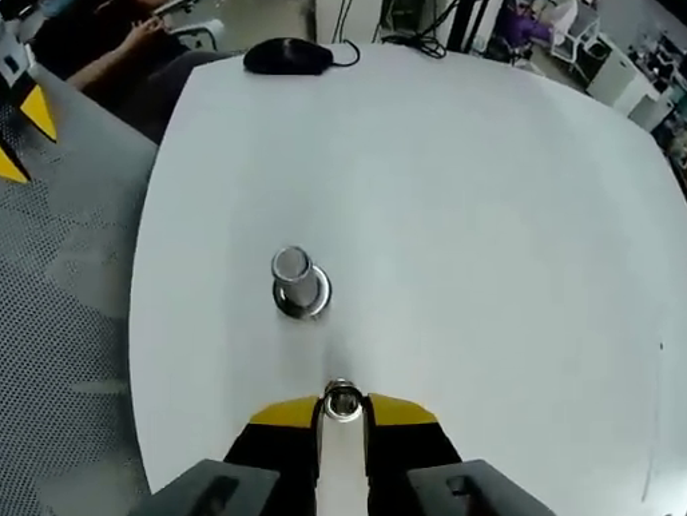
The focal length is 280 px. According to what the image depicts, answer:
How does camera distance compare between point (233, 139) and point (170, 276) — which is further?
point (233, 139)

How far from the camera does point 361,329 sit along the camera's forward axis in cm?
18.3

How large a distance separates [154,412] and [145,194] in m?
0.21

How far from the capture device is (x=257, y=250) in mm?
201

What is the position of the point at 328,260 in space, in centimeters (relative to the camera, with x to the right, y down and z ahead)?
(-1.1, 0.1, 20.0)

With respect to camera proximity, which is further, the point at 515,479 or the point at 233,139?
the point at 233,139

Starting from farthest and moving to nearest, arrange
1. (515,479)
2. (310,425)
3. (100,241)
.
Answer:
(100,241) → (515,479) → (310,425)

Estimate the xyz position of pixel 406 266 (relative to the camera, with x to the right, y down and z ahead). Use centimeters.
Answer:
(4.6, 0.6, 20.1)

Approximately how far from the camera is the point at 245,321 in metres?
0.18

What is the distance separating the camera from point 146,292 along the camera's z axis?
18.4cm

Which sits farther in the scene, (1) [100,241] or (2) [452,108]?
(2) [452,108]

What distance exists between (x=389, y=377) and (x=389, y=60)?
375mm

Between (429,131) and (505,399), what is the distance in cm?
25.0

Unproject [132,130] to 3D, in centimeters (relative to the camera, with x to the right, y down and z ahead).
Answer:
(-21.6, -13.8, 21.0)

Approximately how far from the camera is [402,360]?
0.18 metres

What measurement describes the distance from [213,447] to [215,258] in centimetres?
14.0

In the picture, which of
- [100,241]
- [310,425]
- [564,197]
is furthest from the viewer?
[564,197]

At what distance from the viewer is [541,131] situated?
10.99 inches

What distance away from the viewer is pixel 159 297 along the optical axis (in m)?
0.18

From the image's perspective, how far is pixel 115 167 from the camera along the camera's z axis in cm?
19.7

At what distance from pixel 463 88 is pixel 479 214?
0.660ft

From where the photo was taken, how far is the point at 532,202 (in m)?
0.23

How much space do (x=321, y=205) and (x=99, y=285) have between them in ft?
0.68
